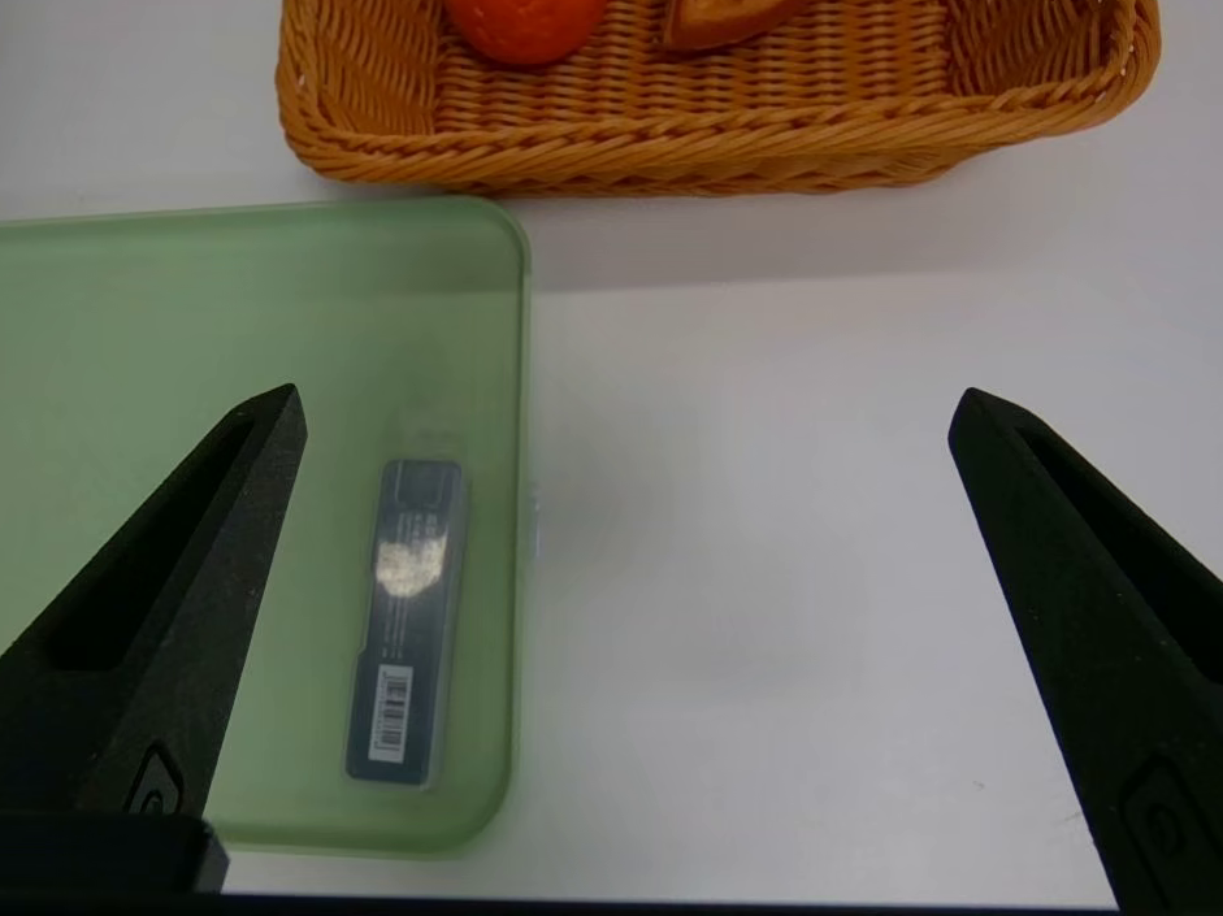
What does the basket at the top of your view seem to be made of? Woven wicker or rattan
Estimate the actual length of the case near (410, 619). Report lengths in inches. Answer in JSON. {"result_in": 4.8}
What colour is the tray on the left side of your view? Light green
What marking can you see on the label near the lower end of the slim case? The white label has a black barcode printed on it.
